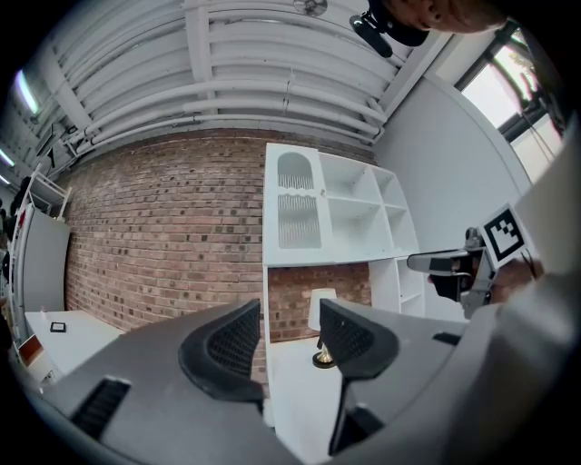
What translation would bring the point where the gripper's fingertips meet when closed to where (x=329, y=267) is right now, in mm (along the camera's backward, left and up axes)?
(-777, -266, -193)

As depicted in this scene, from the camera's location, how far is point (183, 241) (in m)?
0.75

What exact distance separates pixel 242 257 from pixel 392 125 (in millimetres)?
2047

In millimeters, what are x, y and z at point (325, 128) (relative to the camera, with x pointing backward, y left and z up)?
(-1167, -362, 1026)

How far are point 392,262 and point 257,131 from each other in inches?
61.16

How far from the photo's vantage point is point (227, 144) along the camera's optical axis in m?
1.04

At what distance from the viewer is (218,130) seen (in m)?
1.08

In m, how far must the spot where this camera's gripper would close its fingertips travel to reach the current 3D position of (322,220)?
0.52

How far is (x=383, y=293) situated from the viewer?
0.71m

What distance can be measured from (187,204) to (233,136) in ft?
2.52

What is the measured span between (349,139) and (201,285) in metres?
2.03

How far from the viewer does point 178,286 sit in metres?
0.67

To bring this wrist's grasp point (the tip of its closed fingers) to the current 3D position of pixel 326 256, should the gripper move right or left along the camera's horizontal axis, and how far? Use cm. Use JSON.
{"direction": "right", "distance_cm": 14.6}

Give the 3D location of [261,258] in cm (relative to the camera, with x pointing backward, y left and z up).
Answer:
(-82.2, 16.7, -16.8)

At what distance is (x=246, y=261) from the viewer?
800 millimetres

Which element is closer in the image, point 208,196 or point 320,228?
point 320,228

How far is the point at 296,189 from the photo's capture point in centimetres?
62.9

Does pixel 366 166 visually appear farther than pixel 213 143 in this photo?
No

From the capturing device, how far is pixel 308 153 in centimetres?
72.0

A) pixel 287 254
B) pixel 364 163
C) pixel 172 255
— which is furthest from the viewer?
pixel 364 163

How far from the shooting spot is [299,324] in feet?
2.44

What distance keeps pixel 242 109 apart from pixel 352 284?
5.761 ft

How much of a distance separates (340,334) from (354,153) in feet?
5.71

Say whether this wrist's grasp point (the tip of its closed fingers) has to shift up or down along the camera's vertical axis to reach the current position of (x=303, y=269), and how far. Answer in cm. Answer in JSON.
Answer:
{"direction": "down", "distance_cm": 19.0}

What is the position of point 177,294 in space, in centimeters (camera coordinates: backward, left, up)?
(-65.1, 67.4, -38.6)

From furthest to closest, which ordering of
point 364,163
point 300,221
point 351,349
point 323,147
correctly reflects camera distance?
point 323,147 → point 364,163 → point 300,221 → point 351,349

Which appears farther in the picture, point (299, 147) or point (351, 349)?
point (299, 147)
